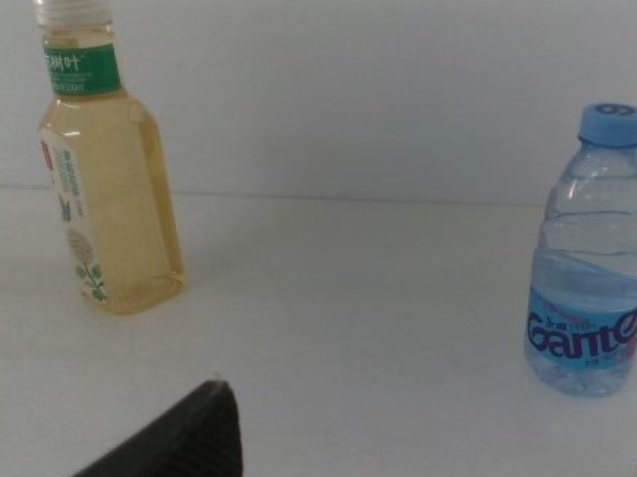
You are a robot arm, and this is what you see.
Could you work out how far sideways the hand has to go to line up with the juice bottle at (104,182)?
7.6 in left
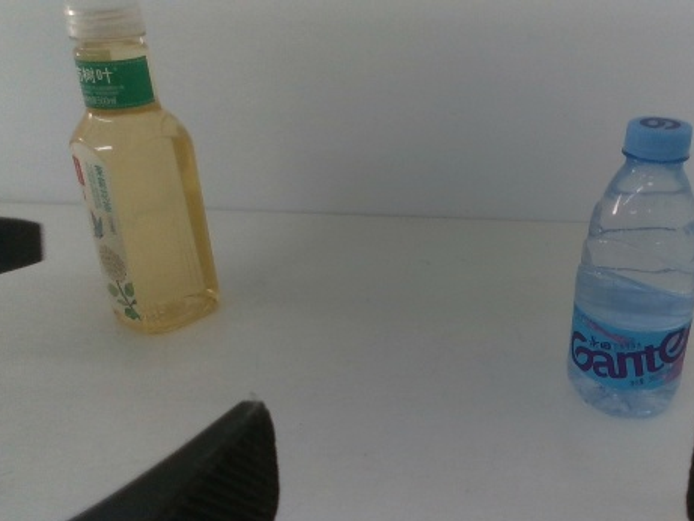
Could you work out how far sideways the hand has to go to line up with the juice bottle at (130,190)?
7.7 in left
